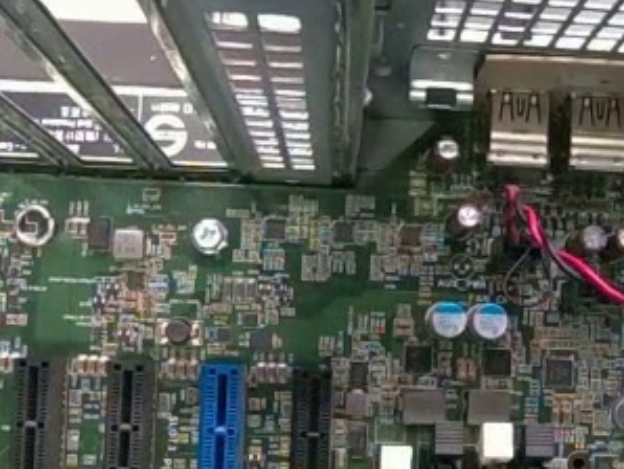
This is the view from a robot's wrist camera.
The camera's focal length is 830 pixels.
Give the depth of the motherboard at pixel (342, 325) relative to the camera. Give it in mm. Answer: 194
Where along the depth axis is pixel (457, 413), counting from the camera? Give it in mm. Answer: 189
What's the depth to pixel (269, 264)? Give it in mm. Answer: 197
